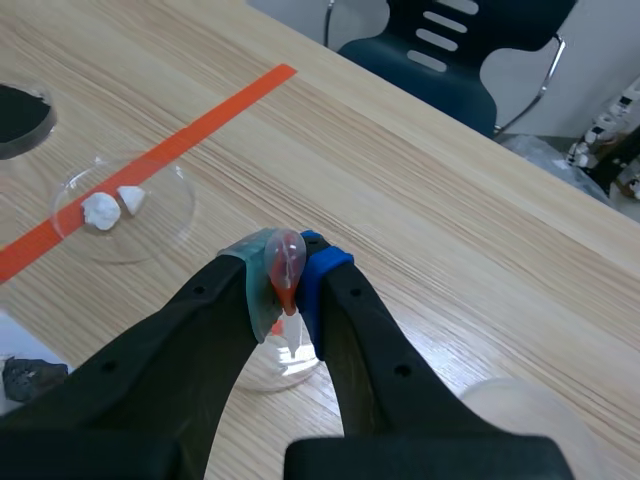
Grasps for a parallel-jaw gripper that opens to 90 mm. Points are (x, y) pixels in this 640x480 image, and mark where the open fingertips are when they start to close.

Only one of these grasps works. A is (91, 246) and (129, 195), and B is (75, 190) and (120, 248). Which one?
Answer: B

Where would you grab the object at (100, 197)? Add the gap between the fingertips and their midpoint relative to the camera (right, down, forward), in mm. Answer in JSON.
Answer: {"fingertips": [[90, 187], [116, 247]], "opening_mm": 55, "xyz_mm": [-152, -15, 265]}

